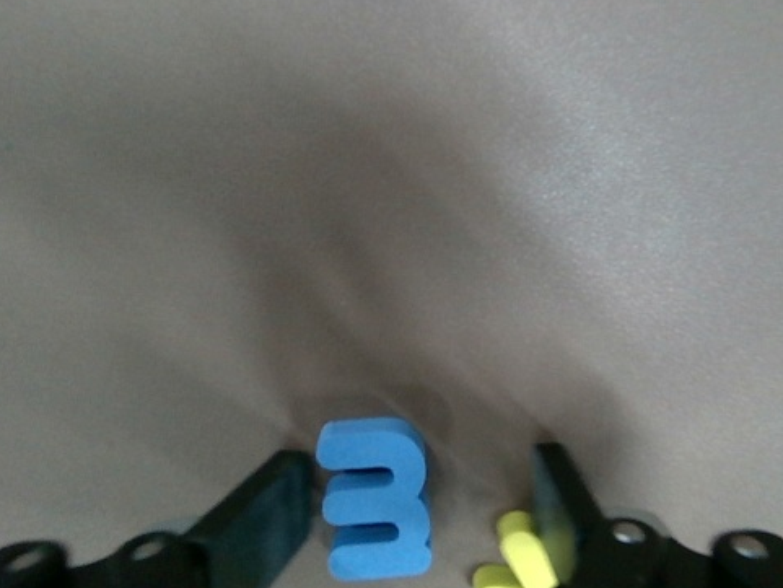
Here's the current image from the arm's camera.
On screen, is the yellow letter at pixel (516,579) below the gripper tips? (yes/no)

yes

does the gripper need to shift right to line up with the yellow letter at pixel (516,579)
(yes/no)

yes

